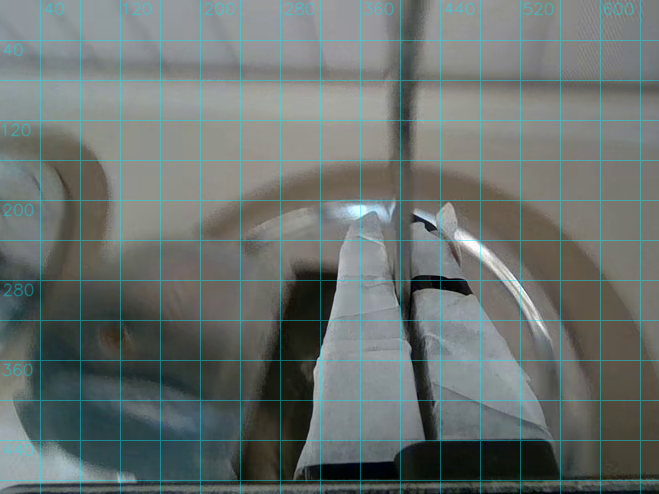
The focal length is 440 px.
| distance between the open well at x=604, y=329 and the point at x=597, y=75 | 0.162 m |
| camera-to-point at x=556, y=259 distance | 0.251 m |
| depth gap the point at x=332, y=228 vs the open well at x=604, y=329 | 0.075 m |
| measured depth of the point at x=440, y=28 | 0.279 m |
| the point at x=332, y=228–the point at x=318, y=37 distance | 0.138 m |
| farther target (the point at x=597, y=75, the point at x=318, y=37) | the point at x=318, y=37 |
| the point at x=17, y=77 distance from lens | 0.476 m |
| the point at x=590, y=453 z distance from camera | 0.195 m |
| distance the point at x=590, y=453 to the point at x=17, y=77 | 0.589 m |
